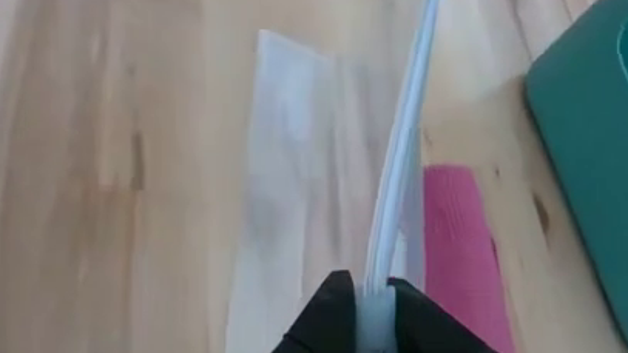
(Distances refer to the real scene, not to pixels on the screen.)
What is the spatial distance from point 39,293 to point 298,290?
99mm

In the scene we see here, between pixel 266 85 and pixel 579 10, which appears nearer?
pixel 266 85

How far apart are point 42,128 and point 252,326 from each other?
0.112 m

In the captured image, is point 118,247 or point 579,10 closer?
point 118,247

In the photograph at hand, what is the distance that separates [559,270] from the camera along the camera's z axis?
30.4 cm

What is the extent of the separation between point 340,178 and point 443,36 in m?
0.153

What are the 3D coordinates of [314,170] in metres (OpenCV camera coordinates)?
(0.000, -0.003, 0.247)

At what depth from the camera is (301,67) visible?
271mm

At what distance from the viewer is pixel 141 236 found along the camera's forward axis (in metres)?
0.195

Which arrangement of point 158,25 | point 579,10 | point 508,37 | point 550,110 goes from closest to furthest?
point 158,25
point 550,110
point 508,37
point 579,10

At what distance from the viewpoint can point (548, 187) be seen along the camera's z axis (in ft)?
1.093

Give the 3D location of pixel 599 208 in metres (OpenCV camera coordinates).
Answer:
(0.183, 0.021, 0.314)

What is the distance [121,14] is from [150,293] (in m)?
0.128

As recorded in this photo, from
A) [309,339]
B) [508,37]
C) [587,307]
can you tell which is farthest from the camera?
[508,37]

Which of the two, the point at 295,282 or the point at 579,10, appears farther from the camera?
the point at 579,10

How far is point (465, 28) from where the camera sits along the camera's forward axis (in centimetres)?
36.1

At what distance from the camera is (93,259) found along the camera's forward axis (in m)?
0.182

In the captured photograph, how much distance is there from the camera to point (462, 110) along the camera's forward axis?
32.2 centimetres

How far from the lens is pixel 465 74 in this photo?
33.9 cm

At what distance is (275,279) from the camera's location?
8.38 inches

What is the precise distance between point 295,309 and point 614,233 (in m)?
0.218

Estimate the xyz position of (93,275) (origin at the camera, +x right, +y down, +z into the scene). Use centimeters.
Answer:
(-8.0, 3.6, 18.0)

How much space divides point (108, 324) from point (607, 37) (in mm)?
311
